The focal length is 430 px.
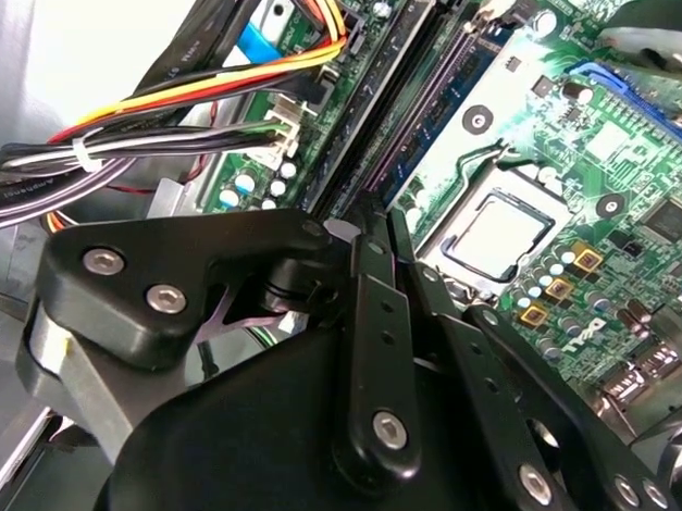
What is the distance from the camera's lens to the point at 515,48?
155 mm

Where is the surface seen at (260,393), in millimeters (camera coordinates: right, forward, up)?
(-13, 71, -23)

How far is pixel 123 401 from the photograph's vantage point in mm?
67

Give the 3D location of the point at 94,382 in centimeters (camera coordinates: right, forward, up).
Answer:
(-4.0, 7.0, -2.1)

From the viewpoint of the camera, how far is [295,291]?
0.11 metres

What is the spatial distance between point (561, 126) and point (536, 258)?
0.06 meters

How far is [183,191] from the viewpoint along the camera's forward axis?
7.47 inches

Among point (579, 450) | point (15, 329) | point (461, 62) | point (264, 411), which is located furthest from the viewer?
point (461, 62)

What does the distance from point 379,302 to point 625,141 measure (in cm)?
14.5

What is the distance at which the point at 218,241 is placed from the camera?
95 millimetres

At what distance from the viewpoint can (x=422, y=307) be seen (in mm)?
115

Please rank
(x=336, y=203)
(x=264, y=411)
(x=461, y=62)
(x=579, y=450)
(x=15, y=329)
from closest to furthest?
(x=264, y=411) → (x=579, y=450) → (x=15, y=329) → (x=461, y=62) → (x=336, y=203)

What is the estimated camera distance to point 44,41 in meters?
0.17

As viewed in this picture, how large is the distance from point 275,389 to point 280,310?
4.2 cm

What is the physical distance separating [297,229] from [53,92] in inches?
5.58

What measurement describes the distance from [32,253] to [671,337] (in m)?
0.29

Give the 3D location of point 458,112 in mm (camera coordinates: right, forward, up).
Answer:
(45, 166, 55)

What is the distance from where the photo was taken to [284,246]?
10.6 centimetres

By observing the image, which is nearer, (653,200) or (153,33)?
(153,33)

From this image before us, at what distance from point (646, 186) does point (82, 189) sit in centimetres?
21.8

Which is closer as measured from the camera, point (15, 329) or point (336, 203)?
point (15, 329)

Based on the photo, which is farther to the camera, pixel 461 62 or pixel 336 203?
pixel 336 203

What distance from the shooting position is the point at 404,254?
0.14 metres
